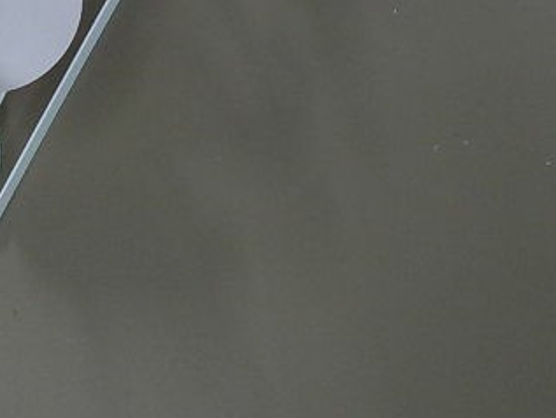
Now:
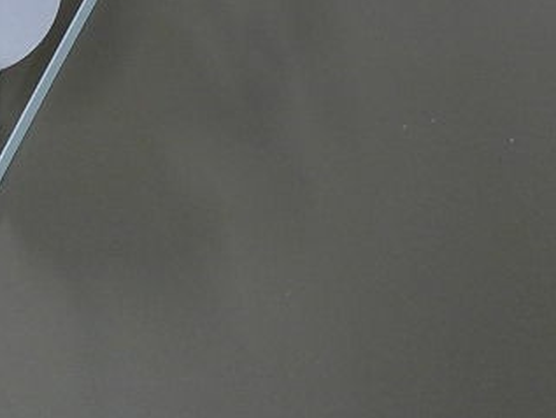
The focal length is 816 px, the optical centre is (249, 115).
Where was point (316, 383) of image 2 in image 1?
out of view
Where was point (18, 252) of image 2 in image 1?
[27, 278]
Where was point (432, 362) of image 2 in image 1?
[465, 397]
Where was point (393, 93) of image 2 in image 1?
[423, 114]
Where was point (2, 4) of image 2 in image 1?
[20, 19]
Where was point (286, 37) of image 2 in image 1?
[311, 54]
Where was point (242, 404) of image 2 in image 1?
out of view
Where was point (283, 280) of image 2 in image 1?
[307, 309]
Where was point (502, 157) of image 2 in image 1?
[537, 181]
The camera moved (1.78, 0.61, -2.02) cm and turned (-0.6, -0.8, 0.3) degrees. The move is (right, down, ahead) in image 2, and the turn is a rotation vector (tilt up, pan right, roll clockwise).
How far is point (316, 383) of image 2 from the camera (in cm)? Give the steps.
Match in image 1: out of view, so can't triangulate
Depth ≈ 42.0 cm
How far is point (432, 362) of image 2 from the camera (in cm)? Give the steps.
Match in image 1: (465, 397)
Lens distortion: small
Corrected for the turn = (465, 397) rotated by (0.6, 0.8, -0.3) degrees = (478, 387)
Shift in x = 478 − 432 = 46 px
Pixels from centre = 478 − 249 = 229 px
Depth = (focal length × move right − pixels from centre × move ahead) / shift = (816 × 1.78 − 229 × (-2.02)) / 46 = (1452.48 − (-462.58)) / 46 = 1915.06 / 46 = 41.6 cm
